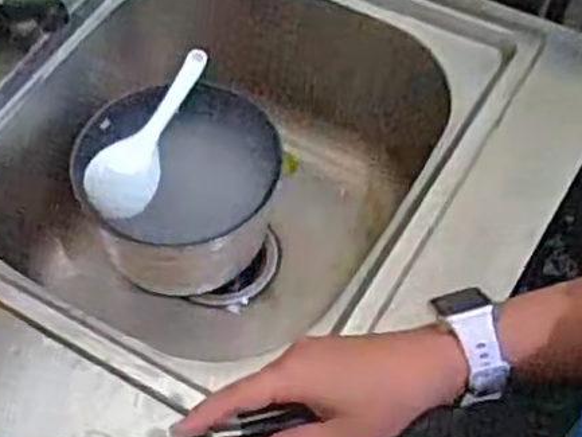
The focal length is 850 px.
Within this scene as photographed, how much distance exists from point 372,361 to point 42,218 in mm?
439

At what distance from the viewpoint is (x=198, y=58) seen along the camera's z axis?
759 millimetres

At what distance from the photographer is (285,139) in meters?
0.839

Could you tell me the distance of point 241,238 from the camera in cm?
75.6

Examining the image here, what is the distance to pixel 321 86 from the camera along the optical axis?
0.802 metres

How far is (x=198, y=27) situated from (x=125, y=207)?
18.8 cm

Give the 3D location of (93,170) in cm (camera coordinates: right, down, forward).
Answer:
(-16.5, -4.0, 70.9)

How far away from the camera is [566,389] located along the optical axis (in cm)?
41.3

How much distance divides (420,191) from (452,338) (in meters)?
0.209

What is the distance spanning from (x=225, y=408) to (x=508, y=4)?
1.420 ft

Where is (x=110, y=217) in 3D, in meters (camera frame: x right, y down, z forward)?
(-0.150, -0.001, 0.704)

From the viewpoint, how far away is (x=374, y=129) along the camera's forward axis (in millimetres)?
801

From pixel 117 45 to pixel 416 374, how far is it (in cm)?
46.5

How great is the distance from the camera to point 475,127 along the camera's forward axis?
0.640 metres

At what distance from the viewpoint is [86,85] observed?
0.777 meters

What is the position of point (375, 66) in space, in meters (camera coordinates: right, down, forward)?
(0.070, -0.127, 0.768)

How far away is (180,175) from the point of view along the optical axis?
0.726 m

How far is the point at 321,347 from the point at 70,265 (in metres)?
0.394
